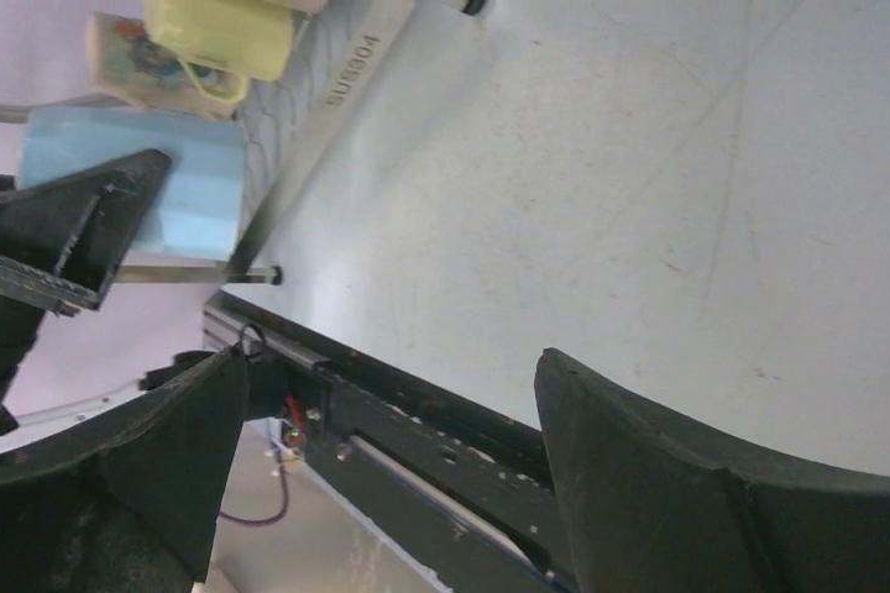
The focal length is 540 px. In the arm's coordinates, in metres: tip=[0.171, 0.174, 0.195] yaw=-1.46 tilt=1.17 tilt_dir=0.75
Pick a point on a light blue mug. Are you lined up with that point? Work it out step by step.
Light blue mug: pixel (77, 136)
Going straight down, the gripper lands at: (702, 317)
Error right in the image: about -0.201 m
Error up in the image: about 0.092 m
Image right, in the arm's axes = (cos(yaw), sin(yaw)) = (cos(-1.46), sin(-1.46)) = (0.111, -0.994)
Image up, in the arm's axes = (-sin(yaw), cos(yaw)) = (0.994, 0.111)
Move = error right * image right + error up * image up = -0.201 * (0.111, -0.994) + 0.092 * (0.994, 0.111) = (0.069, 0.210) m
New position = tip + move = (0.171, 0.174) + (0.069, 0.210) = (0.240, 0.384) m
Distance to move = sqrt(0.069^2 + 0.210^2) = 0.221 m
Lined up (within 0.02 m)? 0.221 >= 0.02, so no
